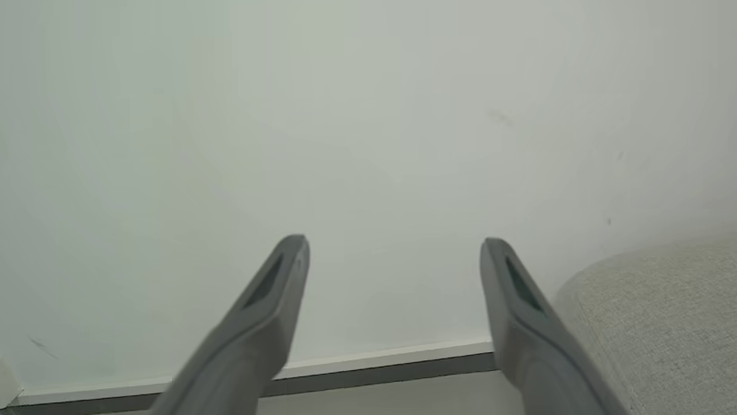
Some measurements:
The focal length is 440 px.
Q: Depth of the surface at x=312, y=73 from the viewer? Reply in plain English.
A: It's about 60.1 cm away.
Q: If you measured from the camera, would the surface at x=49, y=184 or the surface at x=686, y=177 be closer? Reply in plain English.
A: The surface at x=686, y=177 is in front.
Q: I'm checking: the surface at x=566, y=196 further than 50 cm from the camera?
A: Yes
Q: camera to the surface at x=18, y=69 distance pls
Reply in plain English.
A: I'd say 64.6 cm.
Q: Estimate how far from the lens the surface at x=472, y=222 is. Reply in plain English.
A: 65.6 cm.
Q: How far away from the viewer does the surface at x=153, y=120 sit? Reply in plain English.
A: 65.2 cm or so.
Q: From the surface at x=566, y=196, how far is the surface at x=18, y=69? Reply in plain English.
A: About 80.7 cm, straight-line.
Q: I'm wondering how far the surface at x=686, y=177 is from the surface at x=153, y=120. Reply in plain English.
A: Around 77.0 cm, point to point.
